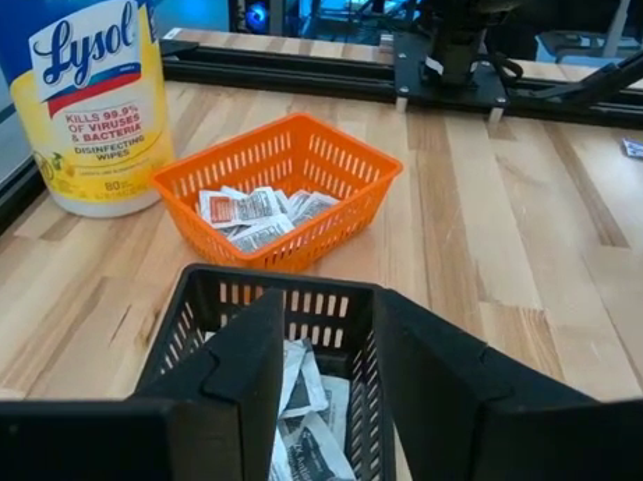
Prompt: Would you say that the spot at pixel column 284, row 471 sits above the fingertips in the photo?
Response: No.

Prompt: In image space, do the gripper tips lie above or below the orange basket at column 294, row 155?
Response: In the camera image, the gripper tips are below the orange basket at column 294, row 155.

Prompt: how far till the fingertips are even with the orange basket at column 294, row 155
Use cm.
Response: 31.2 centimeters more.

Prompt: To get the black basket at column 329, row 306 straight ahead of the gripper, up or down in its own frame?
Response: Shift down.

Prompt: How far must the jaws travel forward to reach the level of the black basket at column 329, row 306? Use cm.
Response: About 14.6 centimeters along the axis.

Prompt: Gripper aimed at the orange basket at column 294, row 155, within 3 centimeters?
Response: Yes

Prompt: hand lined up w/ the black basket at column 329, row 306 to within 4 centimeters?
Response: No

